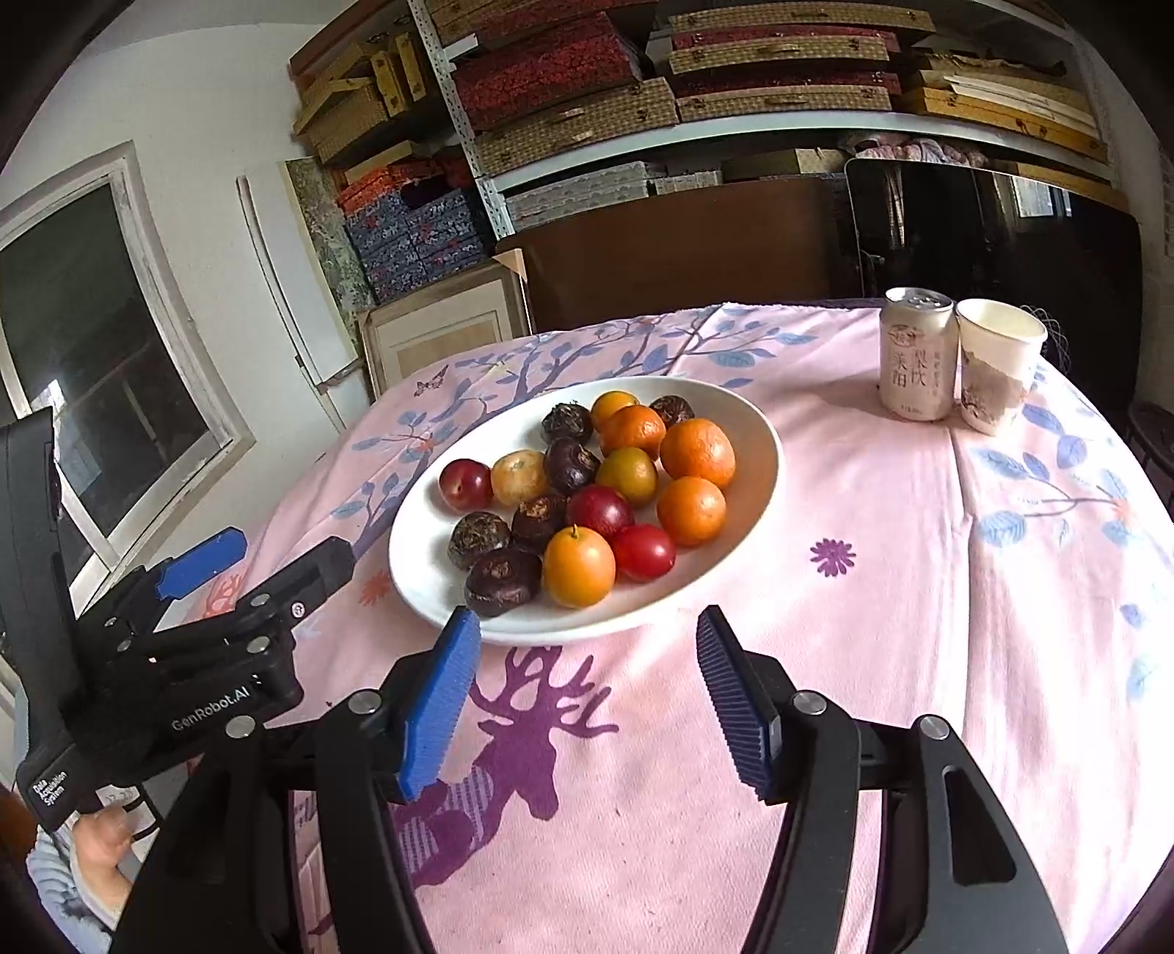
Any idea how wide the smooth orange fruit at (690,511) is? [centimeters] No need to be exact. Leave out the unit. 4
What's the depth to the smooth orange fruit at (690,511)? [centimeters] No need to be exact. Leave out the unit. 23
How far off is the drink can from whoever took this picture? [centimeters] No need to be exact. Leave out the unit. 23
